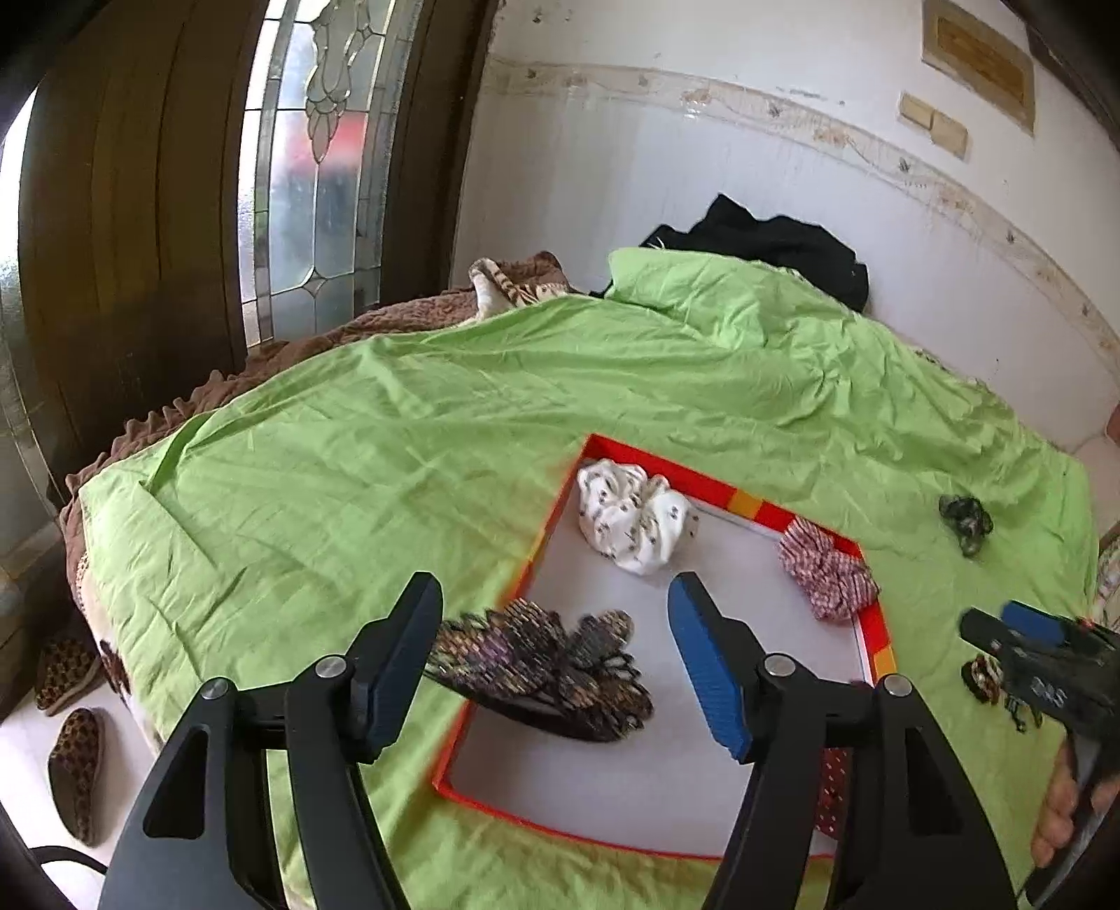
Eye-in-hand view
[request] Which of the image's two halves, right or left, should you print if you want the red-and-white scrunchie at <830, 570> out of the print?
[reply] left
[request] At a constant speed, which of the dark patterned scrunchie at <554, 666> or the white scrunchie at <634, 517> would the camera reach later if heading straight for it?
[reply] the white scrunchie
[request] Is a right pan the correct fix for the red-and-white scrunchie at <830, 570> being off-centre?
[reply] yes
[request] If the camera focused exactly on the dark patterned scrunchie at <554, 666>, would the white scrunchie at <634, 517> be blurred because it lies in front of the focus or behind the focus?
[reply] behind the focus
